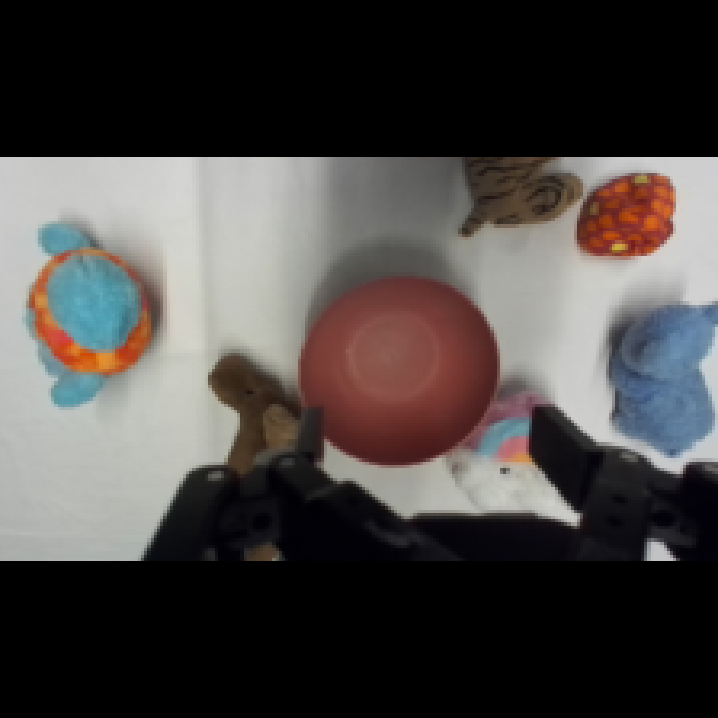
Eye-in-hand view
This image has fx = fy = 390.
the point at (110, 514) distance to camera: 44.9 cm
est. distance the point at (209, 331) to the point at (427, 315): 21.6 cm
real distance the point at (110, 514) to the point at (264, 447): 23.4 cm
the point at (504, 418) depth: 36.1 cm
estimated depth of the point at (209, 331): 38.7 cm
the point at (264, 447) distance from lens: 37.0 cm
